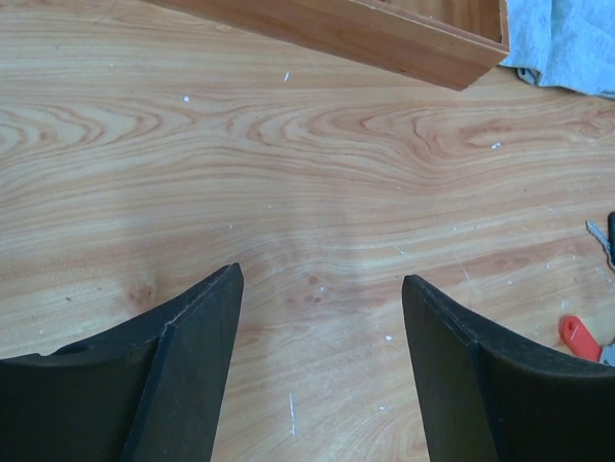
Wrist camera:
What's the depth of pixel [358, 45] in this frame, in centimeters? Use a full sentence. Along the camera's viewing axis, pixel [358, 45] is 25.8 centimeters out.
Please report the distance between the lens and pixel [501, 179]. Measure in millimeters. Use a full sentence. The distance between the lens and pixel [501, 179] is 293 millimeters.
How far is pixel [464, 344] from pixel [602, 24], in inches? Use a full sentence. The distance of pixel [464, 344] from pixel [602, 24] is about 15.9 inches.
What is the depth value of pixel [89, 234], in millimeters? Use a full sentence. The distance from the camera to pixel [89, 234] is 204 millimeters.
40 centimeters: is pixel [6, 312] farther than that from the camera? no
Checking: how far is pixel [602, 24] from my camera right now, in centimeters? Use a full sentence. From the viewpoint of this photo, pixel [602, 24] is 34.4 centimeters away.
